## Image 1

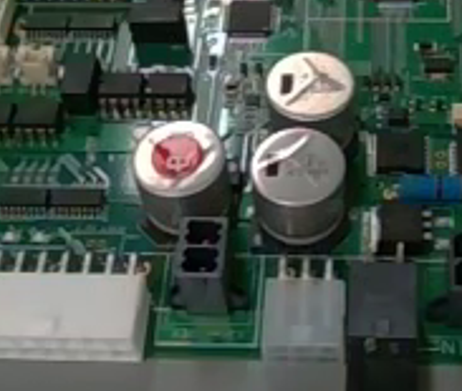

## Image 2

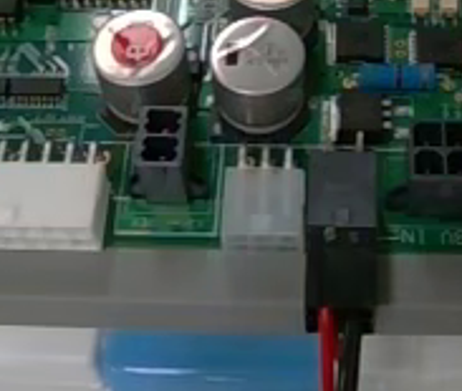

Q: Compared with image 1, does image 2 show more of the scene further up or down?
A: Down
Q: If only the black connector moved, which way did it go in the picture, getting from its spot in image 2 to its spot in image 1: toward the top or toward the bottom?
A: Toward the bottom
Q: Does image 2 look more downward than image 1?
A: Yes
